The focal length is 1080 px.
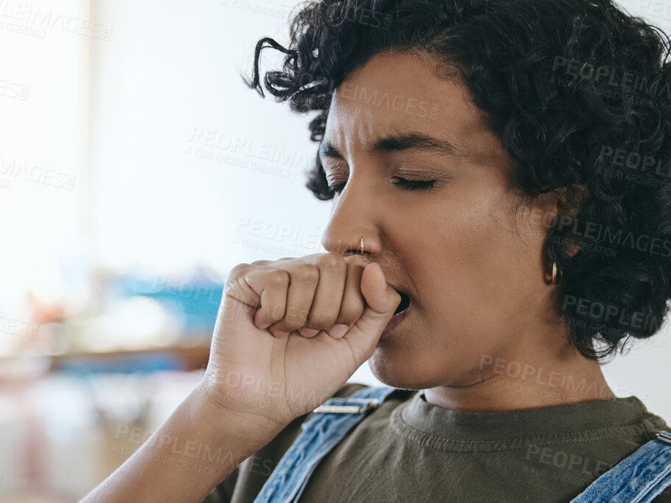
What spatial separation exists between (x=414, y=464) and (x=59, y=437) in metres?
1.99

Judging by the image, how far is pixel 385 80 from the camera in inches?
40.2

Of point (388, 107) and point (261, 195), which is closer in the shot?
point (388, 107)

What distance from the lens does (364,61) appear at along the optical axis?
3.48 feet

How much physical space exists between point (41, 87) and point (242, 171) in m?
1.21

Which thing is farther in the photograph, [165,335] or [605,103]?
[165,335]

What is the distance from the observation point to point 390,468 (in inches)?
41.3

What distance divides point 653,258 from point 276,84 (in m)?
0.45

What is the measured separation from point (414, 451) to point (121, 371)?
2.35 m

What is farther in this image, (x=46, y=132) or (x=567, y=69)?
(x=46, y=132)

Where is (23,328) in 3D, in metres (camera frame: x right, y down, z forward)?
(-1.01, 0.25, 3.41)

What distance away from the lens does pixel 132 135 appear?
4.10 metres

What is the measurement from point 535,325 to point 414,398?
158mm

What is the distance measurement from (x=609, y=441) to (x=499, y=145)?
0.28 meters

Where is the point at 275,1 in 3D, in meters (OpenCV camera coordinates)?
(-0.19, -0.78, 3.41)

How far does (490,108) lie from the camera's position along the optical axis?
0.99 meters

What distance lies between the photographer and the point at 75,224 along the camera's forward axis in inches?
169

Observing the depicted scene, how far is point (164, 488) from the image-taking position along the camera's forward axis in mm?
970

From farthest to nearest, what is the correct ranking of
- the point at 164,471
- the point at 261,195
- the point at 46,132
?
the point at 46,132 → the point at 261,195 → the point at 164,471

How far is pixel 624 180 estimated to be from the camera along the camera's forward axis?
1.03 metres

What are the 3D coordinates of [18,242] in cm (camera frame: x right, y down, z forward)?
(-121, -4, 406)

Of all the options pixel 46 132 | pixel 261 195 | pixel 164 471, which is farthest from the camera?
pixel 46 132

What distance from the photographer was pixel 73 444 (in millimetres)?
2819
